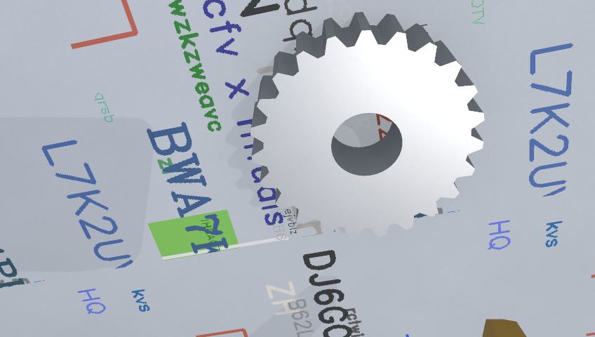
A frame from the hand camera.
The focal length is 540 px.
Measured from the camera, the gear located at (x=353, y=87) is 4.2 in away.
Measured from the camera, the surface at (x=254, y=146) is 4.6 in away.
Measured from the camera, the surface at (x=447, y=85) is 4.2 in away.
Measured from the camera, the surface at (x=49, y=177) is 5.2 in away.
